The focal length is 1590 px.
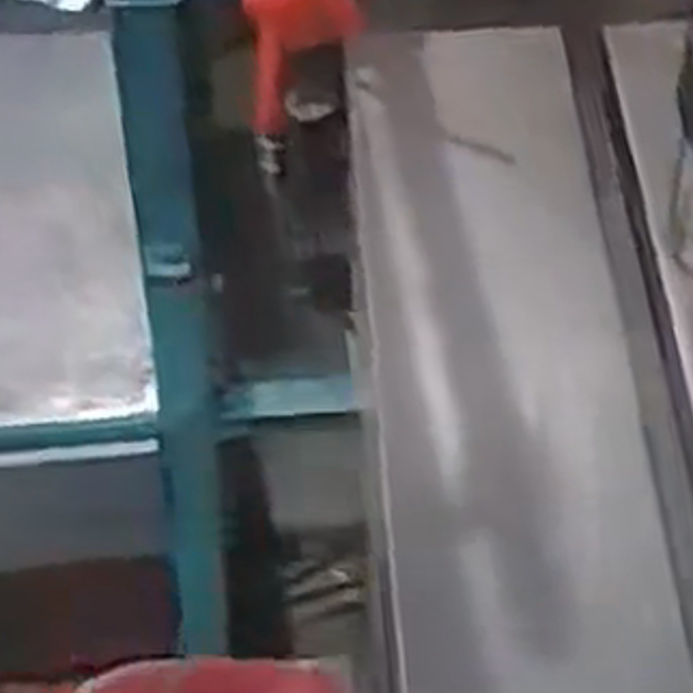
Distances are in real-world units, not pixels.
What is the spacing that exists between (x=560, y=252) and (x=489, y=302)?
0.153ft

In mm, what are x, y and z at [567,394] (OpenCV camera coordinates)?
(107, 23, 767)

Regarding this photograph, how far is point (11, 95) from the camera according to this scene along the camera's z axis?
1.211 metres

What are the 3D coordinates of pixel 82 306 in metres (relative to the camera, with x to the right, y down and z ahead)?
(-0.181, -0.028, 1.112)

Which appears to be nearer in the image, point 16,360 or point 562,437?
point 562,437

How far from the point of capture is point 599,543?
0.759 meters

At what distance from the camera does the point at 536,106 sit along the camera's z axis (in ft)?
2.416

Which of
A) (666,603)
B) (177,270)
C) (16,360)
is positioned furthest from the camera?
(16,360)

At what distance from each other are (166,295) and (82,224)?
232 millimetres

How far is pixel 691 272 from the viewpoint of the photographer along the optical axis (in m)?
0.722

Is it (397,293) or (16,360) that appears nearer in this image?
(397,293)

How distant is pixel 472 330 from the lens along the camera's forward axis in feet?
2.591

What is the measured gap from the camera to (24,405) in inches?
41.81

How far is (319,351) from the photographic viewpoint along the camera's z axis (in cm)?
94.3

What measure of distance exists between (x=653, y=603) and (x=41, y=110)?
0.656m

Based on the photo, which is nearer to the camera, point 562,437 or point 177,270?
point 562,437

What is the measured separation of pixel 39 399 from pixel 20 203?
0.616 ft

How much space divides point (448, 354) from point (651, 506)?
0.416 feet

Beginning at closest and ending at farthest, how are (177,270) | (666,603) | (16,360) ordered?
(666,603), (177,270), (16,360)

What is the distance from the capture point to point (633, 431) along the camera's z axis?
0.752 m

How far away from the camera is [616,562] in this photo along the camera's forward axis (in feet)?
2.472

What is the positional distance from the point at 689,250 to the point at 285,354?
31.9 cm

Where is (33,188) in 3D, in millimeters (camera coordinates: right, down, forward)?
(-231, -118, 1190)
